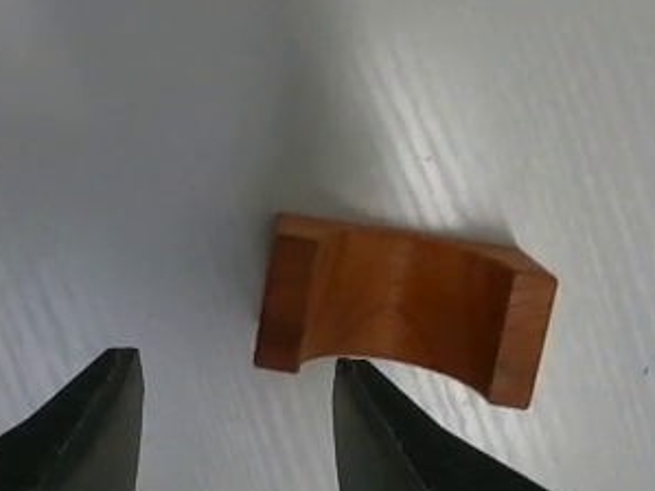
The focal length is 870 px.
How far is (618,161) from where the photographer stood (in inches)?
8.14

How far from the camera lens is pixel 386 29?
0.653 feet

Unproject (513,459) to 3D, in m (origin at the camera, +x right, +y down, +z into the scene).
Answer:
(0.046, 0.053, 0.220)

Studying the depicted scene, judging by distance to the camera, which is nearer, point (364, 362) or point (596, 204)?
point (364, 362)

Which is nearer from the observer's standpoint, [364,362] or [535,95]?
[364,362]

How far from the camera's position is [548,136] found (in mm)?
205

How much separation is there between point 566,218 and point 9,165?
0.133 meters

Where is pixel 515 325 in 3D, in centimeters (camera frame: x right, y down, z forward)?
(3.9, 1.7, 18.5)

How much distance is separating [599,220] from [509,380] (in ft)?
0.159

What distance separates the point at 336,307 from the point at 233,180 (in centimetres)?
3.9

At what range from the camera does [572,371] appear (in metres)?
0.216

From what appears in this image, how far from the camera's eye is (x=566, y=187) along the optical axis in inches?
8.17

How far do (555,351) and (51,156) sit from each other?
0.428ft

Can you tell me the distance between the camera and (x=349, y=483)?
126 millimetres

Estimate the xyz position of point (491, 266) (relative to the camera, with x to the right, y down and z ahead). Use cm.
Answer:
(3.5, 0.5, 19.2)

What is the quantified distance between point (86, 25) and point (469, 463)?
0.144 meters

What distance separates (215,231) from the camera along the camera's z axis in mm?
206

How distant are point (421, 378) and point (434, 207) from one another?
42 mm

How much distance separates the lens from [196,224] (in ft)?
0.675

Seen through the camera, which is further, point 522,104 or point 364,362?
point 522,104

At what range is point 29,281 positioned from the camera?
0.677 feet
